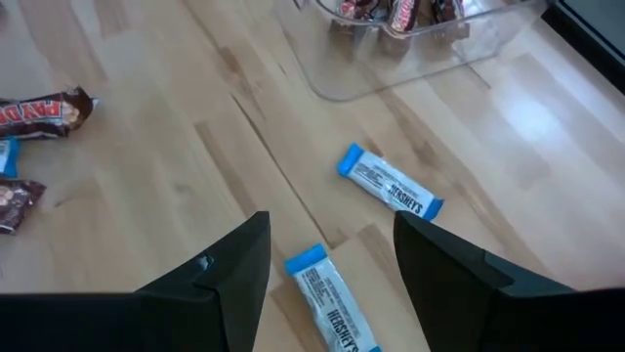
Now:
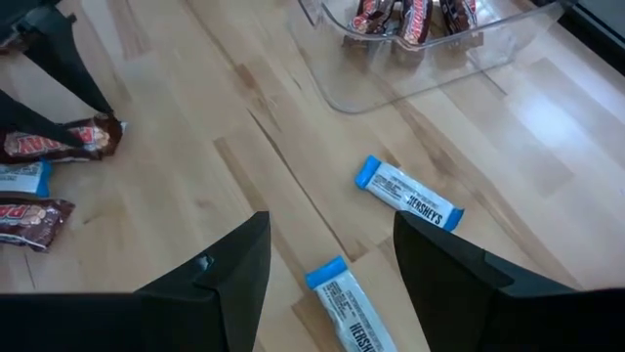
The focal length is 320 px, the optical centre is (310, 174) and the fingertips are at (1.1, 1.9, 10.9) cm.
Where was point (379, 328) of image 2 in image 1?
[356, 315]
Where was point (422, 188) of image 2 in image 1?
[403, 177]
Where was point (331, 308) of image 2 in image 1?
[309, 294]
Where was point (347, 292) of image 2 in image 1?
[325, 279]
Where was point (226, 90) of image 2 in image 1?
[208, 72]
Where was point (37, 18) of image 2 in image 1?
out of view
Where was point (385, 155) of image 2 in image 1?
[368, 144]
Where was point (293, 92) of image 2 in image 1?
[278, 77]
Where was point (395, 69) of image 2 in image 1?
[380, 58]
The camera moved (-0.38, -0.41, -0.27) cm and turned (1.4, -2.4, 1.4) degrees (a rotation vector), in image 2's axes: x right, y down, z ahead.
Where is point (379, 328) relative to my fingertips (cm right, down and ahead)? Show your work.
Same point in image 1: (356, 315)
Lens distortion: small
Without the rotation = (356, 315) rotated by (-1.4, 2.4, -1.4) degrees = (374, 324)
Disparity in x = 374 - 379 = -5 px, too small to triangulate
Depth ~ 22.3 cm
Right of the camera ~ 4.8 cm
Down from the camera ~ 10.9 cm
Offset = (right, down, depth) - fingertips = (4.8, 10.9, 22.3) - (1.1, 1.9, 10.9) = (3.7, 9.0, 11.4) cm
If I closed now, would that point be between the fingertips? no
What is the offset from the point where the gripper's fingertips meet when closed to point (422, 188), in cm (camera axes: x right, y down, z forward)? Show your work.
Same point in image 1: (403, 177)
Lens distortion: small
Without the rotation = (403, 177) rotated by (-1.4, 2.4, -1.4) degrees = (418, 182)
Disparity in y = 182 - 188 = -6 px, too small to triangulate
Depth ~ 26.6 cm
Right of the camera = (x - centre x) * depth / focal length = (422 - 310) * 26.6 / 320 = 9.3 cm
Down from the camera = (y - centre y) * depth / focal length = (188 - 174) * 26.6 / 320 = 1.2 cm
Offset = (right, down, depth) - fingertips = (9.3, 1.2, 26.6) - (1.1, 1.9, 10.9) = (8.2, -0.7, 15.7) cm
If I closed now, would that point be between the fingertips? no
